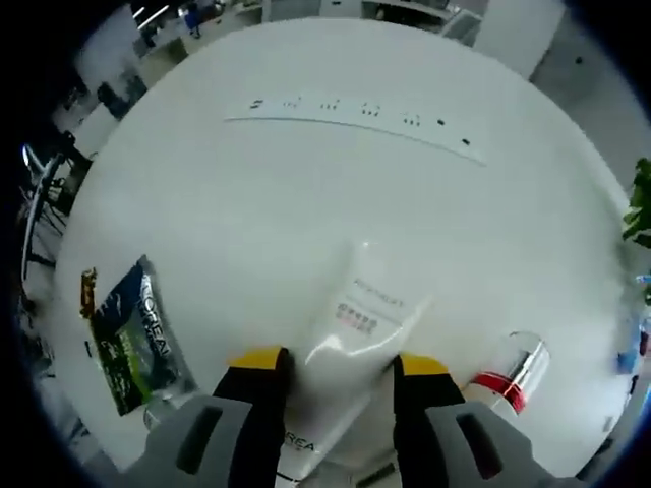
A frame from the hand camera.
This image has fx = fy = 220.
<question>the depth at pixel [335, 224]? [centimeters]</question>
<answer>Roughly 15.1 cm.</answer>
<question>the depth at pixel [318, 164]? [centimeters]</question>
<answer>Roughly 16.6 cm.</answer>
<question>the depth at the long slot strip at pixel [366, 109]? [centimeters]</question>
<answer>Roughly 18.8 cm.</answer>
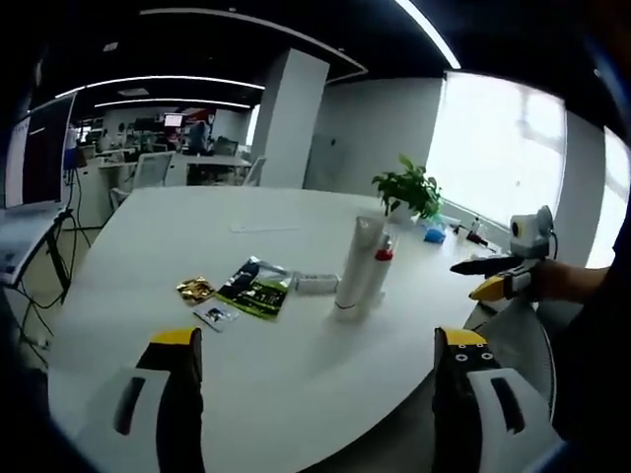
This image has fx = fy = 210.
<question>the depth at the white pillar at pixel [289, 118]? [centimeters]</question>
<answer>Roughly 268.9 cm.</answer>
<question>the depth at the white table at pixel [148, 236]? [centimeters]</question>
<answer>Roughly 42.4 cm.</answer>
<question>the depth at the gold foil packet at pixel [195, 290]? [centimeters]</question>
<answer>Roughly 32.1 cm.</answer>
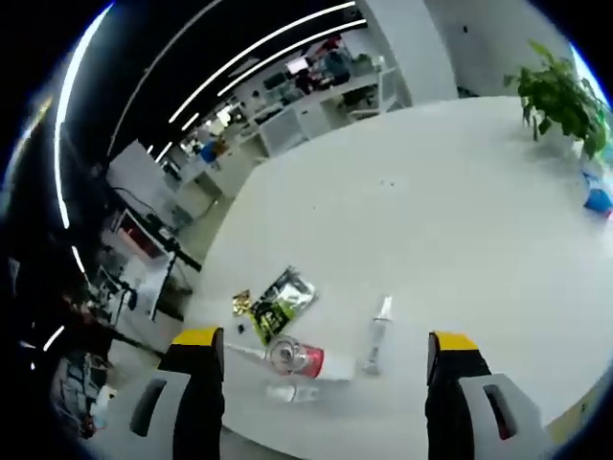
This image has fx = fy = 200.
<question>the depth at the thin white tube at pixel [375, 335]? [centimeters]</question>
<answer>Roughly 26.0 cm.</answer>
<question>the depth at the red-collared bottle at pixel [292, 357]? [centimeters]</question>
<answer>Roughly 15.9 cm.</answer>
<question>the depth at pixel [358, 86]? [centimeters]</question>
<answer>Roughly 171.8 cm.</answer>
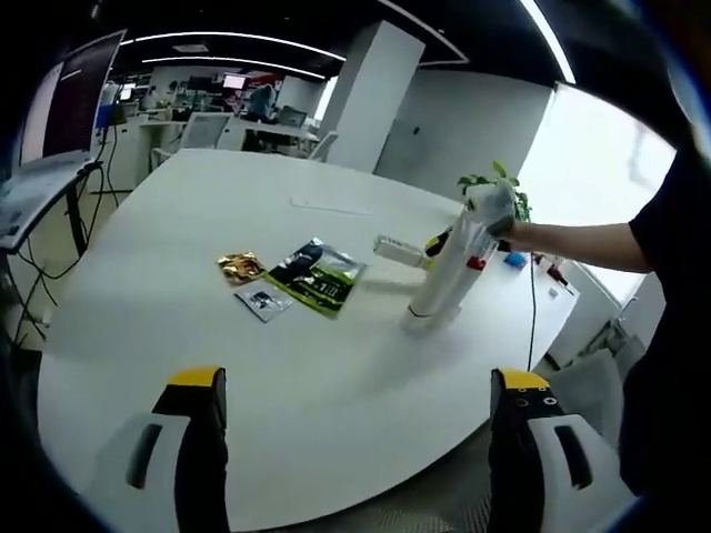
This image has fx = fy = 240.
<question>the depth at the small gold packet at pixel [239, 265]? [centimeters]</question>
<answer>Roughly 31.5 cm.</answer>
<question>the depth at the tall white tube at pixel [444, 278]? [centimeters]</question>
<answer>Roughly 28.3 cm.</answer>
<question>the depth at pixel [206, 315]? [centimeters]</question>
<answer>Roughly 22.9 cm.</answer>
